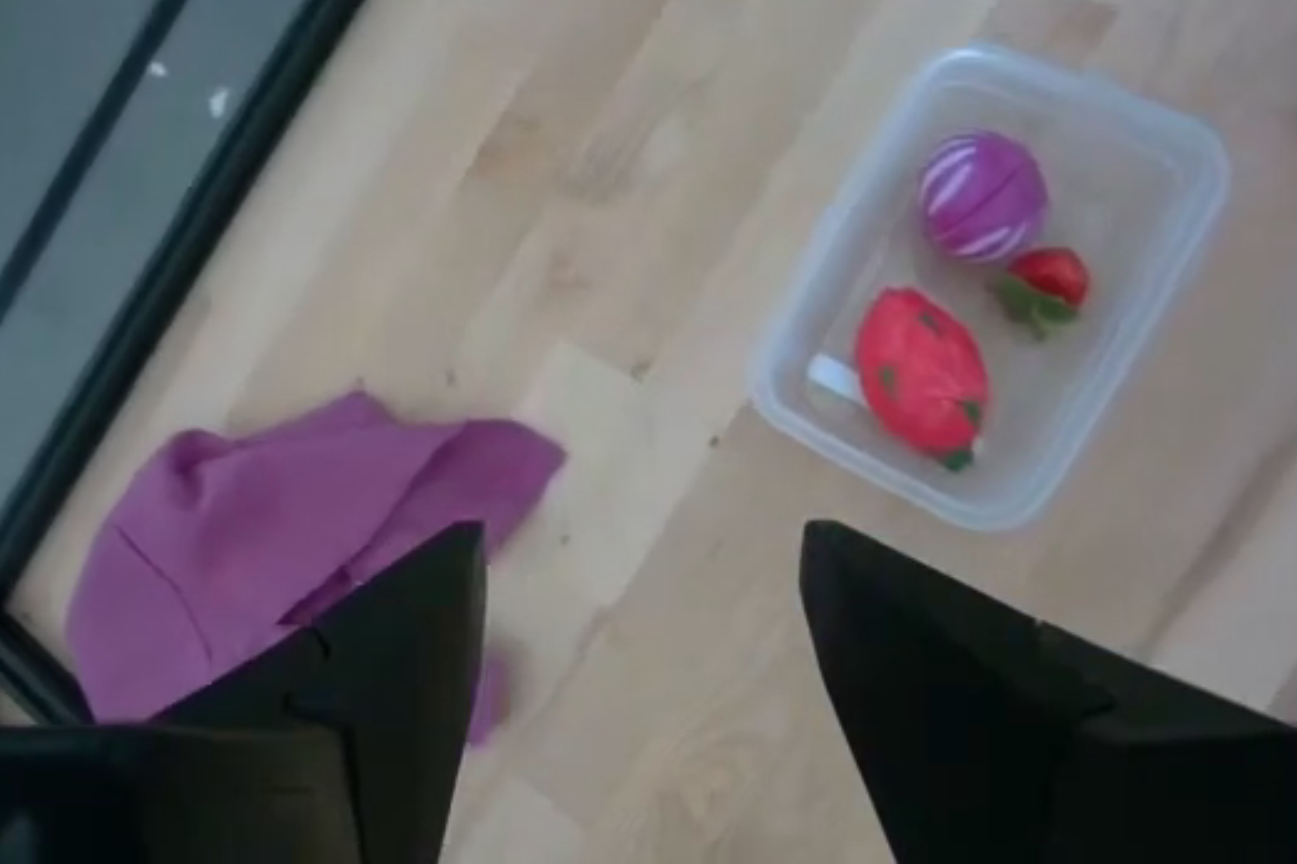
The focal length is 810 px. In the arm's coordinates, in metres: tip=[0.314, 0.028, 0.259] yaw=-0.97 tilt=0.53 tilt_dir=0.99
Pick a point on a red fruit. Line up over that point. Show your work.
Red fruit: pixel (922, 374)
Going straight down, the gripper lands at: (731, 546)
Gap right in the image ≈ 0.078 m
Gap up in the image ≈ 0.066 m
Image right, in the arm's axes = (cos(yaw), sin(yaw)) = (cos(-0.97), sin(-0.97)) = (0.565, -0.825)
Image up, in the arm's axes = (-sin(yaw), cos(yaw)) = (0.825, 0.565)
Move = gap right × image right + gap up × image up = 0.078 × (0.565, -0.825) + 0.066 × (0.825, 0.565) = (0.099, -0.027) m
New position = tip + move = (0.314, 0.028) + (0.099, -0.027) = (0.413, 0.001) m
Length of the move = √(0.099² + (-0.027)²) = 0.103 m
Already lined up (within 0.02 m)? 0.103 ≥ 0.02, so no
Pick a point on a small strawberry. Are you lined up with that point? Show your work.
Small strawberry: pixel (1044, 280)
Going straight down, the gripper lands at: (731, 546)
Gap right in the image ≈ 0.131 m
Gap up in the image ≈ 0.106 m
Image right, in the arm's axes = (cos(yaw), sin(yaw)) = (cos(-0.97), sin(-0.97)) = (0.565, -0.825)
Image up, in the arm's axes = (-sin(yaw), cos(yaw)) = (0.825, 0.565)
Move = gap right × image right + gap up × image up = 0.131 × (0.565, -0.825) + 0.106 × (0.825, 0.565) = (0.161, -0.048) m
New position = tip + move = (0.314, 0.028) + (0.161, -0.048) = (0.475, -0.020) m
Length of the move = √(0.161² + (-0.048)²) = 0.168 m
Lined up (within 0.02 m)? 0.168 ≥ 0.02, so no
